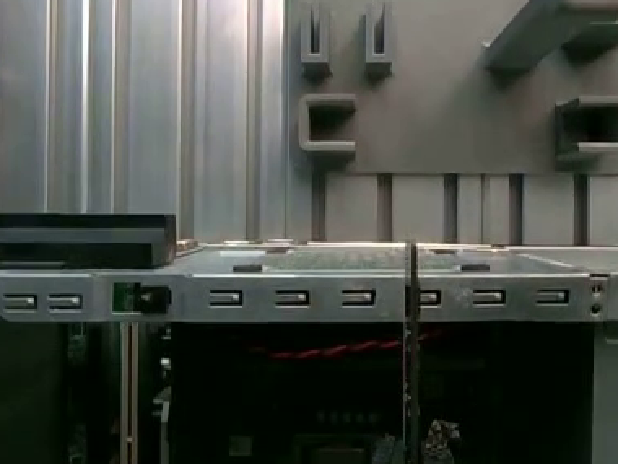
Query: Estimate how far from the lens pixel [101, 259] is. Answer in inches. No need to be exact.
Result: Close to 9 in.
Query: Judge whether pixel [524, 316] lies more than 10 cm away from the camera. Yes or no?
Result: yes
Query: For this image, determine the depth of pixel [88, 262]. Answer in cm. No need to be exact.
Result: About 24 cm.
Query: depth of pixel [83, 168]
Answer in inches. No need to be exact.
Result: I'd estimate 16 in.
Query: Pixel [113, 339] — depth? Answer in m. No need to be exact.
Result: The depth is 0.38 m.
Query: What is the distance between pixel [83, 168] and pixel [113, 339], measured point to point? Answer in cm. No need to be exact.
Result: Roughly 10 cm.
